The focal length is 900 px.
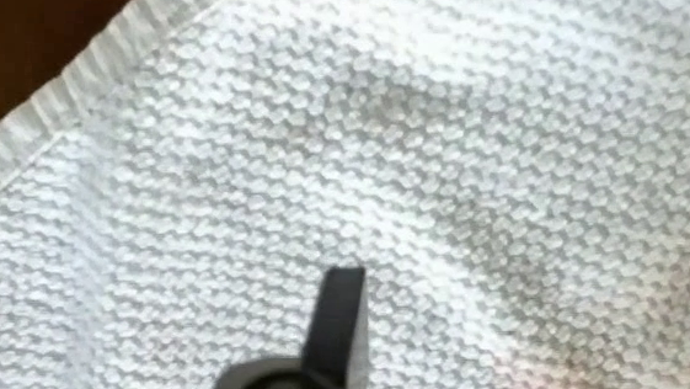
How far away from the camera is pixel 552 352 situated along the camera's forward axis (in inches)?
8.58

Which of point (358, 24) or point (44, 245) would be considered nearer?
point (358, 24)

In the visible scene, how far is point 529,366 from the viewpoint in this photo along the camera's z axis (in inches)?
8.65

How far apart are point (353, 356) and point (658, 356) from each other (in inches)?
4.44

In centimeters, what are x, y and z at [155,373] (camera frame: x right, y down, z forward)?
(-4.7, 4.5, 23.2)

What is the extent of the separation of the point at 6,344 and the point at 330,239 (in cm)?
8.8

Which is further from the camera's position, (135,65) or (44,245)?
(44,245)

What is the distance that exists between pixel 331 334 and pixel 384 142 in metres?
0.084

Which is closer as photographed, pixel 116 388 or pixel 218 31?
pixel 218 31

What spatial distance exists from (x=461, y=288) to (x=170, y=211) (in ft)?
0.235

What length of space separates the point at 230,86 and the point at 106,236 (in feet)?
0.155

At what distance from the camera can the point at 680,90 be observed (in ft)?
0.646

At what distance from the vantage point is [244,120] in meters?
0.216

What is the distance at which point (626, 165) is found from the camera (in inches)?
8.03

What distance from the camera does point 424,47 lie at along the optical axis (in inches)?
7.99

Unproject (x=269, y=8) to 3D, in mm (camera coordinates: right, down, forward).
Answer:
(-16, -42, 206)

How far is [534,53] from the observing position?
0.200 metres

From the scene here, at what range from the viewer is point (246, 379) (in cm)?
12.0

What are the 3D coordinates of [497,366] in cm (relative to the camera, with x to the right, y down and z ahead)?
(3.8, 4.3, 22.2)

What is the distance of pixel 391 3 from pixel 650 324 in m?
0.099

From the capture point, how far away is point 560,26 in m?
0.196
